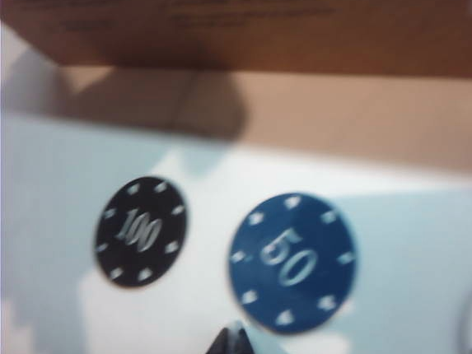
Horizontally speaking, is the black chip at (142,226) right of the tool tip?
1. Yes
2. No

2

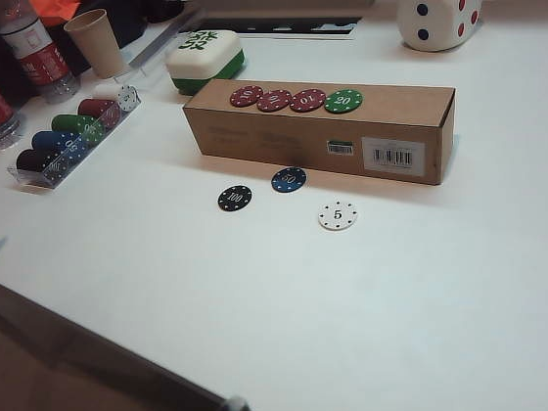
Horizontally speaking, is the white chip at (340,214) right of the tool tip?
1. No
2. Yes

2

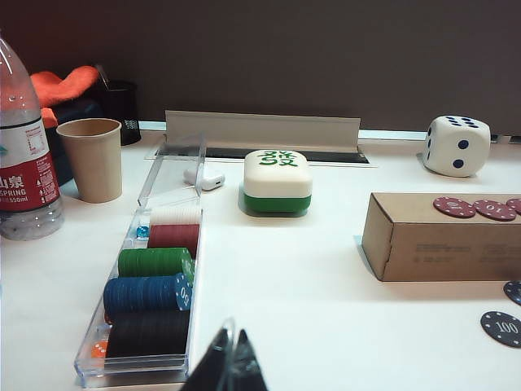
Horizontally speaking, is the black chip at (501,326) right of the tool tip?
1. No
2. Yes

2

